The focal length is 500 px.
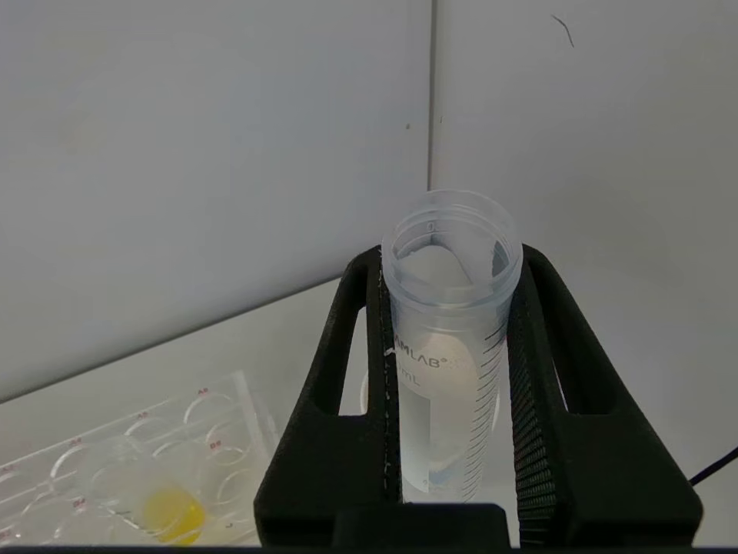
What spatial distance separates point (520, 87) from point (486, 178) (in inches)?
3.20

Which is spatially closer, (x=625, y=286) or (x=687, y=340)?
(x=687, y=340)

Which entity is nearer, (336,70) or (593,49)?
(593,49)

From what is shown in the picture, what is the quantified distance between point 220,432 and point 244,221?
152 millimetres

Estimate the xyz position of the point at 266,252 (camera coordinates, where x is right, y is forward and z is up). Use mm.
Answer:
(-82, 413, 20)

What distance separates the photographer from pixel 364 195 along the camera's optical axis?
0.414m

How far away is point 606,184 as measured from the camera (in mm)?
232

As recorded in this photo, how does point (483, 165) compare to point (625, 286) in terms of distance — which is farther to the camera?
point (483, 165)

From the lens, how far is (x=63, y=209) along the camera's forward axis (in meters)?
0.320

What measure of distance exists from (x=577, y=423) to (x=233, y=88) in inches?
11.06

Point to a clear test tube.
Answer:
(447,347)

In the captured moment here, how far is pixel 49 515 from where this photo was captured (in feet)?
1.115

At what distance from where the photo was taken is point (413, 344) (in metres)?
0.151

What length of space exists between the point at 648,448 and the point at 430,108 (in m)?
0.331

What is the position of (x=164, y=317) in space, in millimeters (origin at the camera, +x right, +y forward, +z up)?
(-164, 417, -33)

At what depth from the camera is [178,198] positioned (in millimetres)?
347

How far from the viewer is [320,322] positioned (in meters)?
0.424

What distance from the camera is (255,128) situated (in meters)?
0.332
